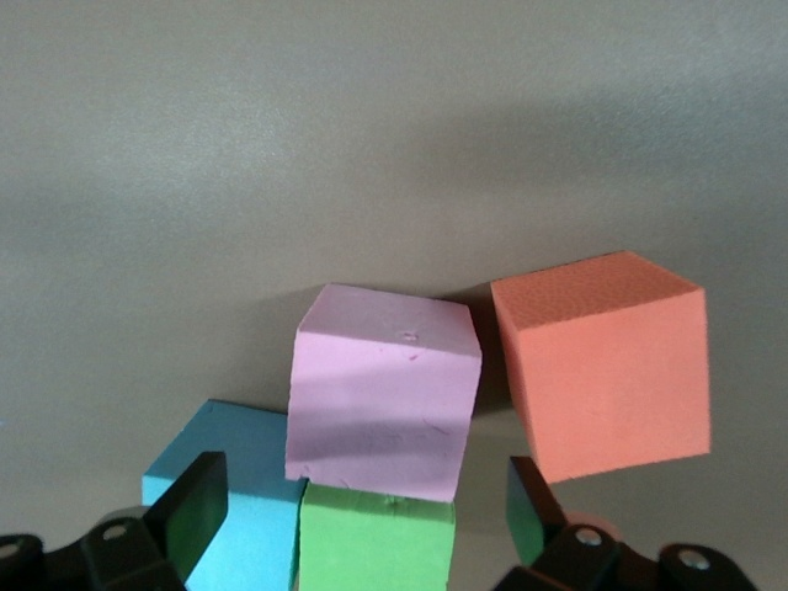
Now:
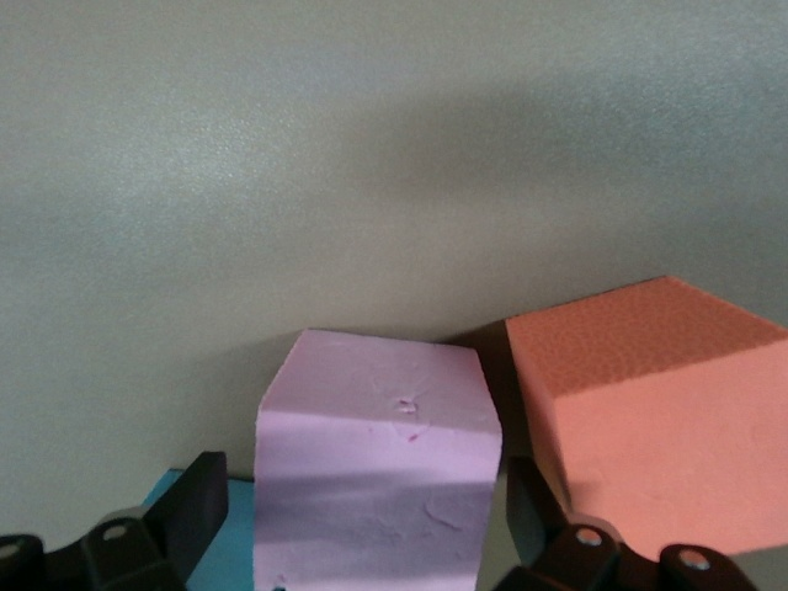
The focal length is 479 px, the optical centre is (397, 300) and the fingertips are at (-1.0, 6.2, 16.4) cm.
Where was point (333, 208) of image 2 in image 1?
[355, 184]
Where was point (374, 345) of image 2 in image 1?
[385, 297]
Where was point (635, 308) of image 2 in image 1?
[593, 273]
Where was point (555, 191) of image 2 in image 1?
[537, 176]
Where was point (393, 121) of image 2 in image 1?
[410, 120]
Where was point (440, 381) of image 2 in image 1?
[436, 323]
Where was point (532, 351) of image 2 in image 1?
[508, 302]
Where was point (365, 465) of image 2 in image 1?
[376, 378]
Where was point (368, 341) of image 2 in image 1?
[380, 294]
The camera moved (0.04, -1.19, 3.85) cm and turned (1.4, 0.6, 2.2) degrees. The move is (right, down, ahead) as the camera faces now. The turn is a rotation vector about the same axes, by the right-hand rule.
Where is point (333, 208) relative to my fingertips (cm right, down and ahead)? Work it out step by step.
Match in image 1: (355, 184)
Lens distortion: small
With the camera's turn undone = (355, 184) rotated by (-1.4, -0.6, -2.2) degrees = (346, 198)
Disparity in x = 346 - 333 = 13 px
Pixels from centre = 346 - 397 = -51 px
Depth = (focal length * move right - pixels from centre * move ahead) / disparity = (479 * 0.04 - (-51) * 3.85) / 13 = (19.16 - (-196.35)) / 13 = 215.51 / 13 = 16.6 cm
Right of the camera = (x - centre x) * depth / focal length = (333 - 397) * 16.6 / 479 = -2.2 cm
Down from the camera = (y - centre y) * depth / focal length = (208 - 300) * 16.6 / 479 = -3.2 cm
From the fingertips = (right, down, depth) - fingertips = (-2.2, -3.2, 16.6) - (-1.0, 6.2, 16.4) = (-1.2, -9.4, 0.2) cm
Between the fingers? no
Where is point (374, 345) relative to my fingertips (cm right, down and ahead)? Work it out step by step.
Match in image 1: (385, 297)
Lens distortion: small
With the camera's turn undone = (385, 297) rotated by (-1.4, -0.6, -2.2) degrees = (380, 309)
Disparity in y = 309 - 345 = -36 px
Pixels from centre = 309 - 300 = 9 px
Depth = (focal length * move down - pixels from centre * move ahead) / disparity = (479 * (-1.19) - 9 * 3.85) / (-36) = (-570.01 - 34.65) / (-36) = -604.66 / (-36) = 16.8 cm
Right of the camera = (x - centre x) * depth / focal length = (374 - 397) * 16.8 / 479 = -0.8 cm
Down from the camera = (y - centre y) * depth / focal length = (345 - 300) * 16.8 / 479 = 1.6 cm
From the fingertips = (right, down, depth) - fingertips = (-0.8, 1.6, 16.8) - (-1.0, 6.2, 16.4) = (0.2, -4.6, 0.4) cm
Between the fingers? no
